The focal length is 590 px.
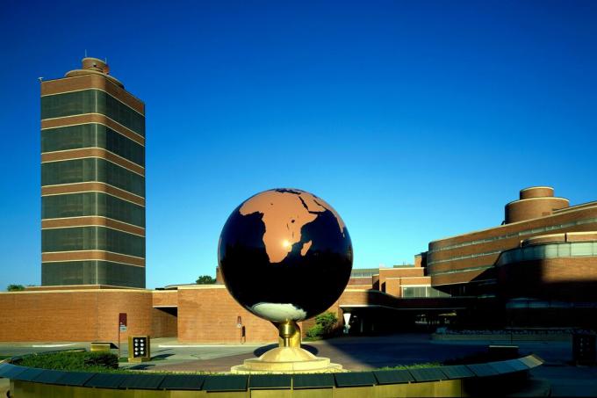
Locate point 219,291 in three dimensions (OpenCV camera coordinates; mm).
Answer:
(-6319, 7413, 47406)

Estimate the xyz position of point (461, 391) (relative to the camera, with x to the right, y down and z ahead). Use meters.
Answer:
(3.41, 4.03, 12.35)

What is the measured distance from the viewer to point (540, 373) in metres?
19.7

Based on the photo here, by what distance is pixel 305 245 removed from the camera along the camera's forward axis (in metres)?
15.2

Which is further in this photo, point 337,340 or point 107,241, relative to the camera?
point 107,241

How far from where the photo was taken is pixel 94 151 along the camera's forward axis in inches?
2613

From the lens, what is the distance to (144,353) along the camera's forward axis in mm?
28047

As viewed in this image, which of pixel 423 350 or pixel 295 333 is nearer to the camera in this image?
pixel 295 333

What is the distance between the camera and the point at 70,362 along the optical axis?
17.2 m

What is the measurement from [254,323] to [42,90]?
139ft

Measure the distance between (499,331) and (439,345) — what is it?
8.32m

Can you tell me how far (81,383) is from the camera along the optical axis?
12430 mm

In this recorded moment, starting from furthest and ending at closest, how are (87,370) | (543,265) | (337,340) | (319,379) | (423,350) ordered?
(543,265)
(337,340)
(423,350)
(87,370)
(319,379)

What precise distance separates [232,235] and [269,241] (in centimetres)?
119

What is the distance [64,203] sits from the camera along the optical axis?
67250 mm

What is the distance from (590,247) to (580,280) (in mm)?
3457

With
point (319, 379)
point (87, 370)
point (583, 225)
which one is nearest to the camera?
point (319, 379)

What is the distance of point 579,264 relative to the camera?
5734 centimetres

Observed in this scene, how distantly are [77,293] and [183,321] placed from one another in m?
15.1

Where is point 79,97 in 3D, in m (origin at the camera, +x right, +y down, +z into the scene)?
(-25.24, -11.63, 67.94)

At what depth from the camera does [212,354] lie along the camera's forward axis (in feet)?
109

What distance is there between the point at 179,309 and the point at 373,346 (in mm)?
18120

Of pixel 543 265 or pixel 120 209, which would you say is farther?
pixel 120 209
